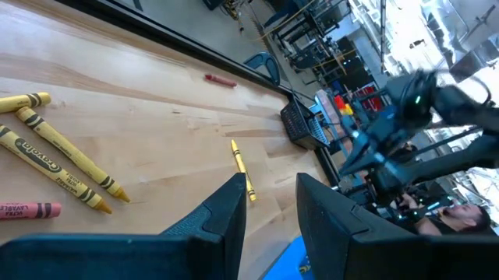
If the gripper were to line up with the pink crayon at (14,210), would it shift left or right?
The pink crayon at (14,210)? left.
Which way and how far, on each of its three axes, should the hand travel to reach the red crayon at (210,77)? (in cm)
Estimate: 7.8 cm to the left, 1.4 cm up and 33.1 cm forward.
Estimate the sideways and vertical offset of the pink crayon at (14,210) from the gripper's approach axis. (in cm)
The sideways and vertical offset from the gripper's axis to the pink crayon at (14,210) is 14.0 cm to the left and 2.6 cm down.
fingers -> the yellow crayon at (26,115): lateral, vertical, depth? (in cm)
15.8 cm to the left, 1.6 cm up and 6.3 cm forward.
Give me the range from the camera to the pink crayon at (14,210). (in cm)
The depth is 13.7 cm.
